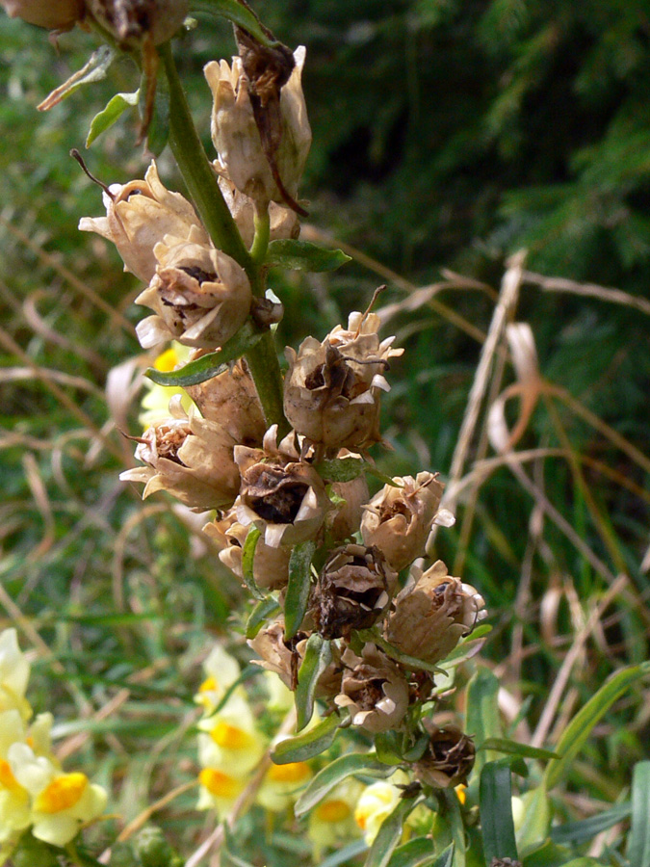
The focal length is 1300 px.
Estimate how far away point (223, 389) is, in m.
0.107
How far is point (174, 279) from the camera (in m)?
0.096
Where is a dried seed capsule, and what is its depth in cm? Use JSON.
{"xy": [339, 384], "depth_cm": 10.1}
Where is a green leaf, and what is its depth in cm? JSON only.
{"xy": [211, 359], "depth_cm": 10.0}
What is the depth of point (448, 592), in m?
0.110
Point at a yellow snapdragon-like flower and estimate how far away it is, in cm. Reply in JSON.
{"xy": [55, 795], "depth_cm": 13.5}
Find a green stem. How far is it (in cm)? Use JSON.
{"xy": [222, 233], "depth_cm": 10.0}
